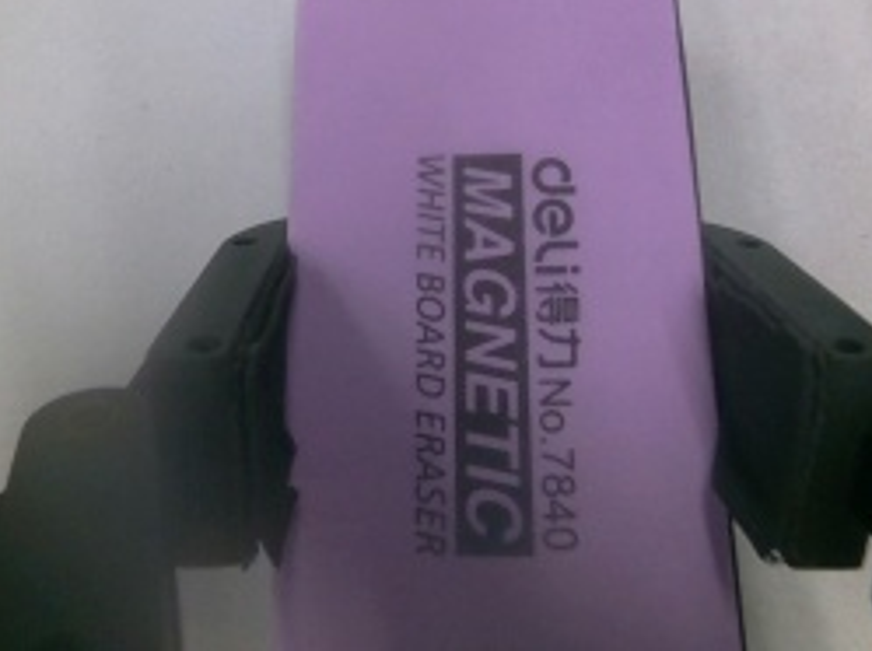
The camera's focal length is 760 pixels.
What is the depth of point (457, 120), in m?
0.084
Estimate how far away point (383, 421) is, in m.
0.076
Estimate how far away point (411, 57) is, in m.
0.087
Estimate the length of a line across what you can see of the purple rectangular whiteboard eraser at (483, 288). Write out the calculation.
Physical size: about 4.2 cm
Edges: (299, 288), (702, 288)
Size in pixels = 702 - 299 = 403 px
